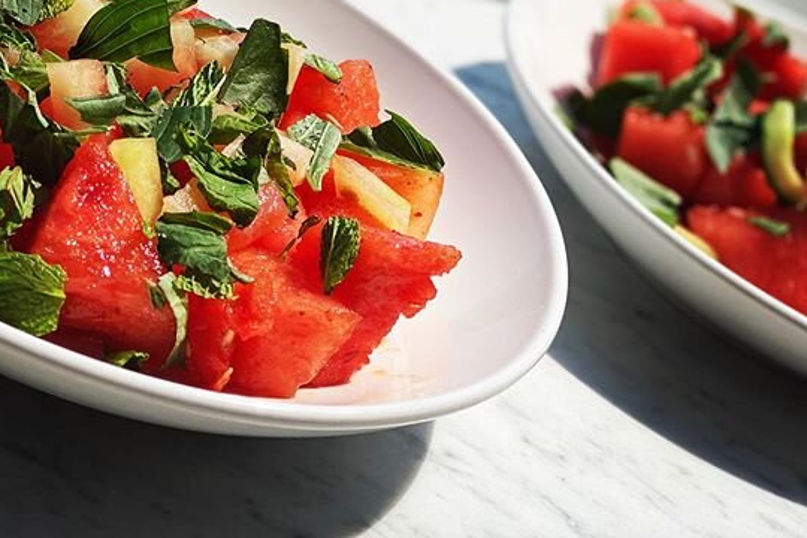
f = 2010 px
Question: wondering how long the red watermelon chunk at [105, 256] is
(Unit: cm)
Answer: 5.4cm, roughly.

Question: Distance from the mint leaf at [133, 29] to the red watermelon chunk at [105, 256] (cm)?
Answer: I'd say 7.9cm.

